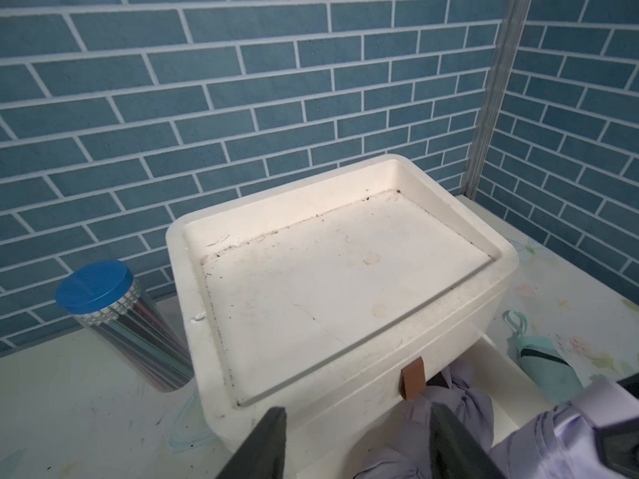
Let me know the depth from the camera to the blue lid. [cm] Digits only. 30.0
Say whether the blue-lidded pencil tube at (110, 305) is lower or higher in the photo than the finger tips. higher
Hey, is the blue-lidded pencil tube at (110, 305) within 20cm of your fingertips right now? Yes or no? no
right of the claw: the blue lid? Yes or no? no
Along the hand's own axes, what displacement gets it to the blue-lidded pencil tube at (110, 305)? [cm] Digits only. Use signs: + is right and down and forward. (-27.4, 9.2, 18.3)
